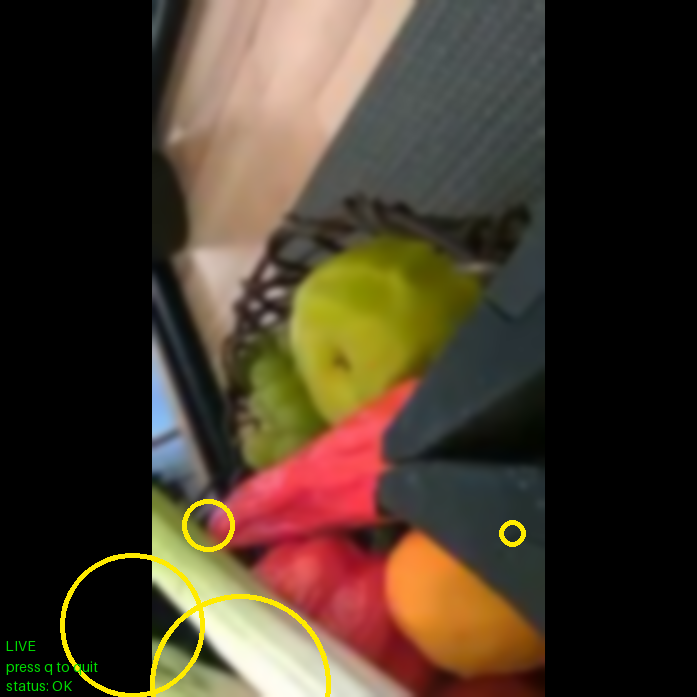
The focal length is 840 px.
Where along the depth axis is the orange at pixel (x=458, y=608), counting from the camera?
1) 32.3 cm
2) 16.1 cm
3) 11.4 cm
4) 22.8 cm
4
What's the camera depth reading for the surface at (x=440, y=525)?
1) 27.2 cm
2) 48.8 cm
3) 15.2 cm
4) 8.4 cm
4
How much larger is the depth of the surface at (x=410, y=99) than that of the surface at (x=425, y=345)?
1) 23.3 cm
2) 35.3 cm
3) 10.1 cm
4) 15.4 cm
4
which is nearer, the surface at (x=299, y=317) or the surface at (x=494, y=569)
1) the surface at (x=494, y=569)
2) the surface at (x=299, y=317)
1
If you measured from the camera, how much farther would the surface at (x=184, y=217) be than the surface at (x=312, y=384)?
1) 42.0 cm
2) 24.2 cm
1
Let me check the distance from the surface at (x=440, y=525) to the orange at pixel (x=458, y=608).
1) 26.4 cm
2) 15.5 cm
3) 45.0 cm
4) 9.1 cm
2
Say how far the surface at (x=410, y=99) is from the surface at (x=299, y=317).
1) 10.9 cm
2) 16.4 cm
2
